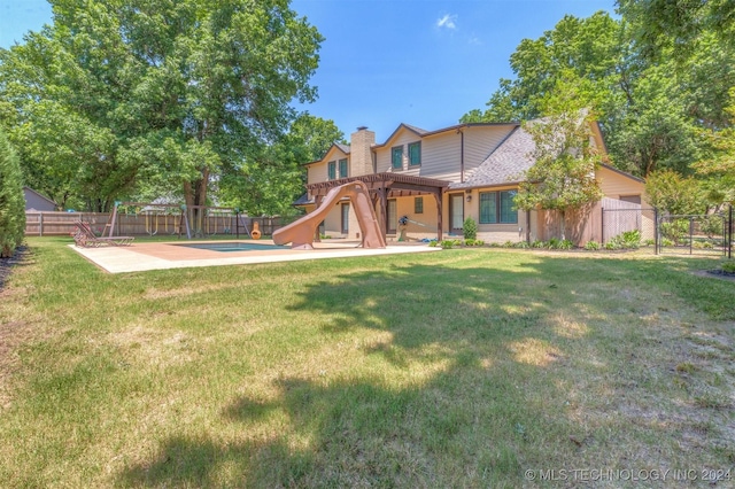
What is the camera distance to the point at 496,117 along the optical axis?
30188 mm

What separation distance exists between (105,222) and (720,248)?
32.4m

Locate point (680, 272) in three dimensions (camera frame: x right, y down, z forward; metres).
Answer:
(6.35, 0.57, 7.26)

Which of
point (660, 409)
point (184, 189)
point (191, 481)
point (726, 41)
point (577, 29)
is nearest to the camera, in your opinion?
point (191, 481)

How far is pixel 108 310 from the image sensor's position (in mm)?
4453

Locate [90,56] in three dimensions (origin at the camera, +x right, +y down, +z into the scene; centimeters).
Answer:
(-1494, -1012, 1930)

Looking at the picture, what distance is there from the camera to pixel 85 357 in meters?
3.06

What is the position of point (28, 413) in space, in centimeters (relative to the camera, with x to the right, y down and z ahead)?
(-208, 104, 220)

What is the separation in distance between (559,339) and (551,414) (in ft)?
5.22

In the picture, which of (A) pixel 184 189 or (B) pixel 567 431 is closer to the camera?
(B) pixel 567 431

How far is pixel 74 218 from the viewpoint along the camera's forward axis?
79.6 feet

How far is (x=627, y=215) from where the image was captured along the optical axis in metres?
15.5

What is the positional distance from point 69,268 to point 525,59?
32365 millimetres

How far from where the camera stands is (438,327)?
389cm

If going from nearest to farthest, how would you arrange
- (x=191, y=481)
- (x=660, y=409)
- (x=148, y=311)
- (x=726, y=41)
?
(x=191, y=481), (x=660, y=409), (x=148, y=311), (x=726, y=41)

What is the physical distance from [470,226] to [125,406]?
1562 cm

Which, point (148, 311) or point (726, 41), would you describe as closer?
point (148, 311)

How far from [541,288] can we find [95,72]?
80.3 feet

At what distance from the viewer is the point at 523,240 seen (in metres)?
15.3

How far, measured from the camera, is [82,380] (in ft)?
8.65

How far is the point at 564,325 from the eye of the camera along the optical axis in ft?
13.2

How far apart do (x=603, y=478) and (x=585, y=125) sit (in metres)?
15.0

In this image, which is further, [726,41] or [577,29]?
[577,29]
